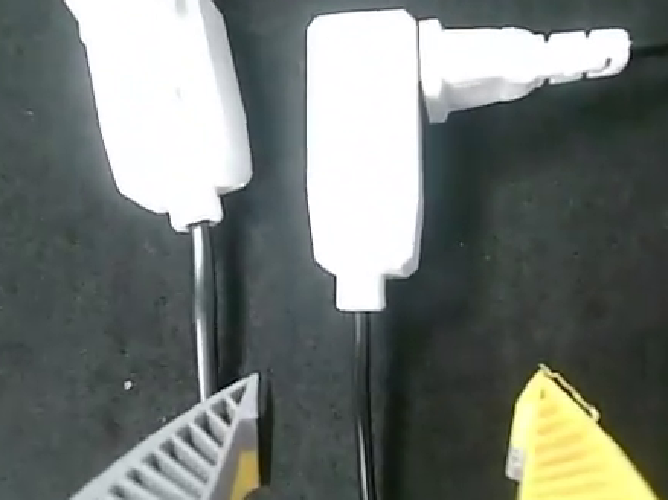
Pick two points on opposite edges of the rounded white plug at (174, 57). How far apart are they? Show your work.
Real size ≈ 3.0 cm
Edges: (93, 85), (227, 40)
Size in the image = sqrt((227 - 93)^2 + (85 - 40)^2) = 141 px
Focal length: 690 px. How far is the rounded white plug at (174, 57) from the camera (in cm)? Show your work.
Depth = focal length * real size / size in the image = 690 * 3.0 / 141 = 14.7 cm
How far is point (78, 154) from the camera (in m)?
0.162
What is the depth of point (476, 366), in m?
0.135
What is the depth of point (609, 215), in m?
0.131
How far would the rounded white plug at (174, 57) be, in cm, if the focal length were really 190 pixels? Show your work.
Depth = focal length * real size / size in the image = 190 * 3.0 / 141 = 4.0 cm
